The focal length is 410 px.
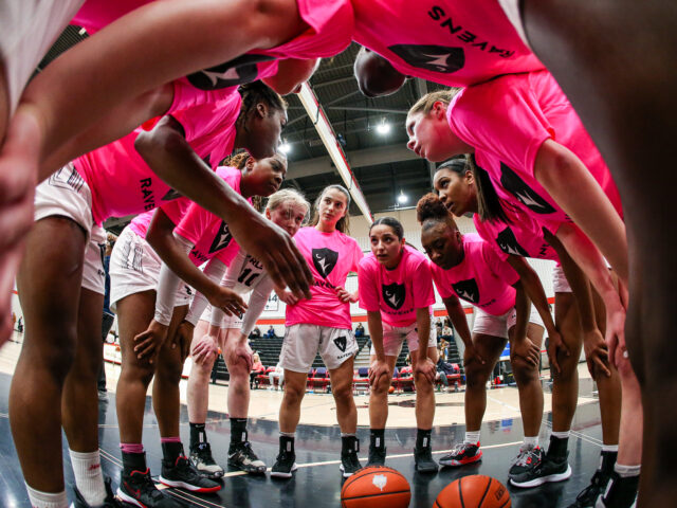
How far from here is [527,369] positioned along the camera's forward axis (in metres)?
2.69

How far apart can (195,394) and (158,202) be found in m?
1.44

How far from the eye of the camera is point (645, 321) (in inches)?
15.9

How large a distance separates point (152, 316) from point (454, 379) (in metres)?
8.84

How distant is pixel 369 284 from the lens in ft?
11.1

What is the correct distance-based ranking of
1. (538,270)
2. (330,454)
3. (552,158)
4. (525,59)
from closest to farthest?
(552,158) → (525,59) → (330,454) → (538,270)

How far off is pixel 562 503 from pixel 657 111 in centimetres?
227

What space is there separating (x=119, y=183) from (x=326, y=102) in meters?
10.9

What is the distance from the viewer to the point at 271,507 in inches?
80.2

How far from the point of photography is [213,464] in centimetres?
260

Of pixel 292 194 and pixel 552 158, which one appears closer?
pixel 552 158

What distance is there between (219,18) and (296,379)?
2.61 metres

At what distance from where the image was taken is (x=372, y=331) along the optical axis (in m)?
3.29

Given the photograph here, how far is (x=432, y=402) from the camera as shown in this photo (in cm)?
310

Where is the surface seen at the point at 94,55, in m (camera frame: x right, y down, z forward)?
(-0.35, -0.29, 0.59)

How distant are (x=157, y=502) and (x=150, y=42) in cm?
210

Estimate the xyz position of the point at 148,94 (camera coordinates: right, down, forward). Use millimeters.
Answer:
(-423, -355, 911)

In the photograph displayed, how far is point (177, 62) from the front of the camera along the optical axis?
0.68 metres

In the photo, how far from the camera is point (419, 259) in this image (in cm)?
327

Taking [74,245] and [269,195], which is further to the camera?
[269,195]

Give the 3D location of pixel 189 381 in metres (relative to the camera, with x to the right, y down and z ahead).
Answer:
(-1.02, 0.88, 2.80)

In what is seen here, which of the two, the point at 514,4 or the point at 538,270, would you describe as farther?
the point at 538,270

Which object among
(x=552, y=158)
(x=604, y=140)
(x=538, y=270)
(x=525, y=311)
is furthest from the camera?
(x=538, y=270)
